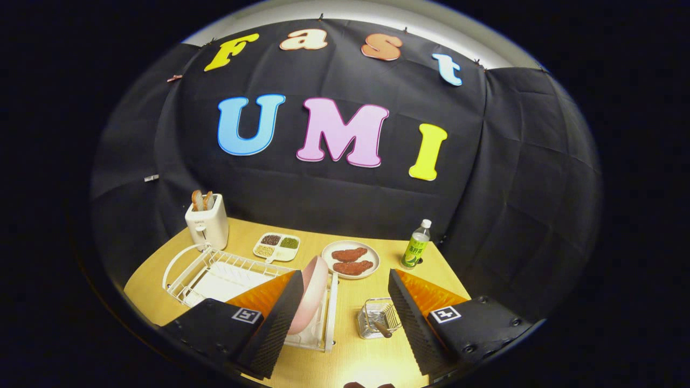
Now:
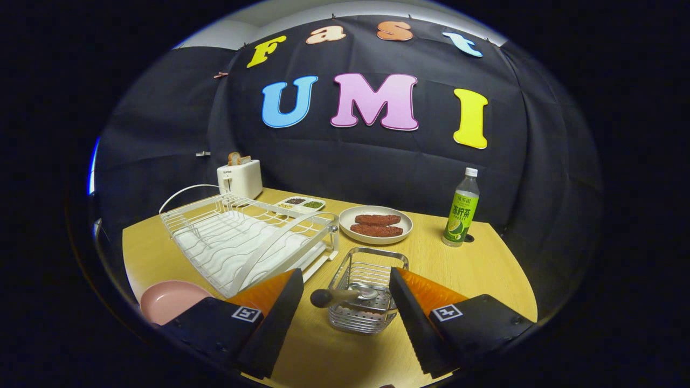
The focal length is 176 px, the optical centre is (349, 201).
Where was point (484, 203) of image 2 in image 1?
hidden
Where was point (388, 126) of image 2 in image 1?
[353, 162]
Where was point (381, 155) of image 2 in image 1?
[343, 189]
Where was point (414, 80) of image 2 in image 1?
[386, 113]
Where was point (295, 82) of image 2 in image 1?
[259, 100]
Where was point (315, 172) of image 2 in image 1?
[279, 203]
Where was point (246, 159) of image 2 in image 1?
[209, 196]
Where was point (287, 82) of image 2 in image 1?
[249, 99]
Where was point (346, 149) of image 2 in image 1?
[310, 182]
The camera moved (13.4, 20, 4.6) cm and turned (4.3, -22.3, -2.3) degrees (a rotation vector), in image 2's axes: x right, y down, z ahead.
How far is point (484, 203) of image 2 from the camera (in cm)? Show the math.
In image 1: hidden, so can't triangulate
Depth ~ 59.2 cm
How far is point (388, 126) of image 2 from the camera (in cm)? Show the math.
In image 1: (353, 162)
Lens distortion: too large to triangulate
Depth ~ 59.5 cm
